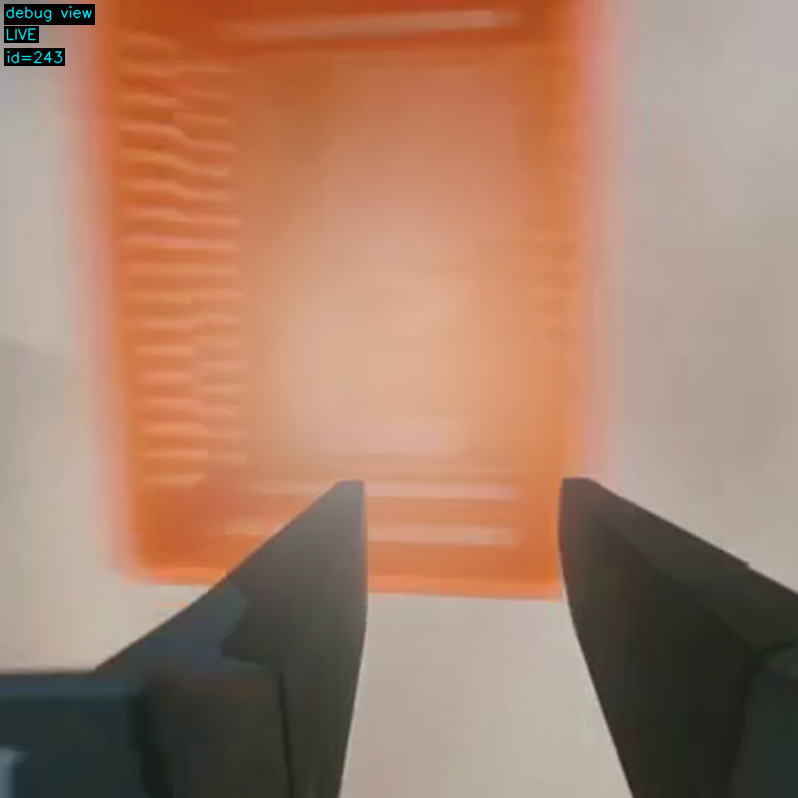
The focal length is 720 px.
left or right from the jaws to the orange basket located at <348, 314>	Left.
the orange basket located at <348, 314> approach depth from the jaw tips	4.5 in.
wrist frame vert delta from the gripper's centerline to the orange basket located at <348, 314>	Up: 0.2 in.
